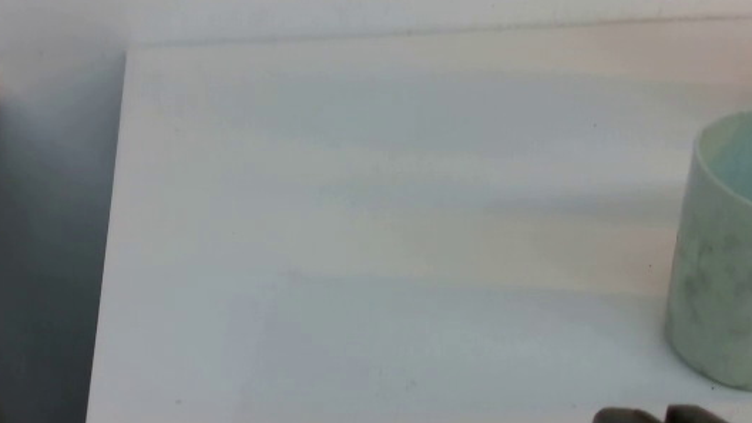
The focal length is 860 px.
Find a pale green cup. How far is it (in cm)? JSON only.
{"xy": [737, 258], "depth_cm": 29.7}
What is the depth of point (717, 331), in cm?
32.1
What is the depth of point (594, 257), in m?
0.414
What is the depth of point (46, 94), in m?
0.639
